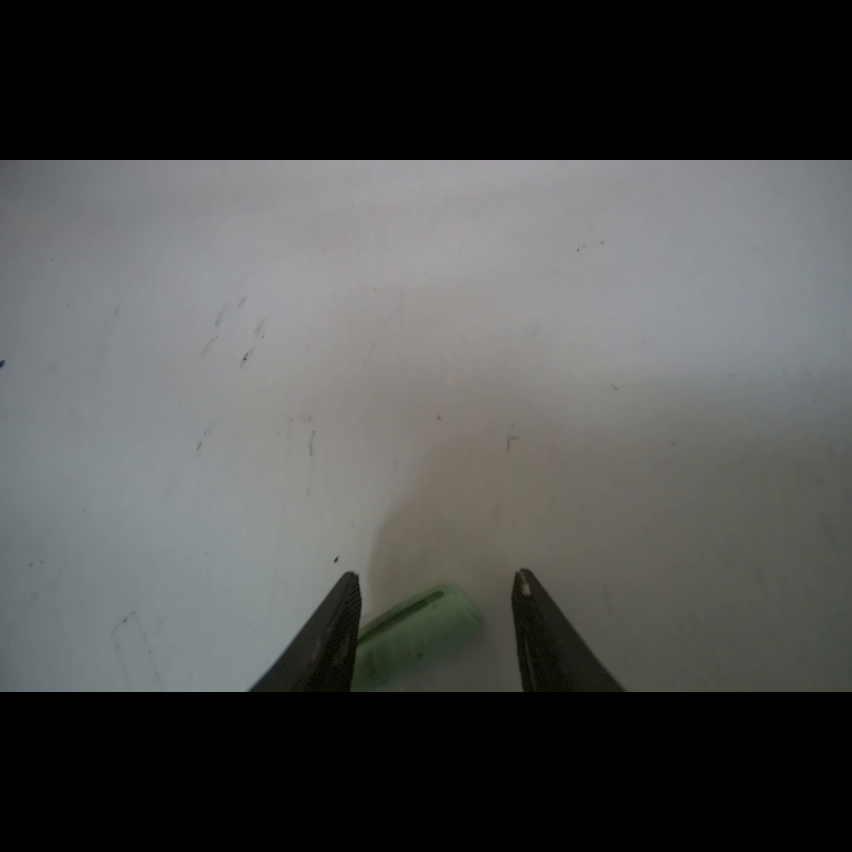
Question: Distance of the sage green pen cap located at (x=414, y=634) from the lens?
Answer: About 10 centimetres.

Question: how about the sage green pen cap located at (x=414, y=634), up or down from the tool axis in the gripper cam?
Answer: Down.

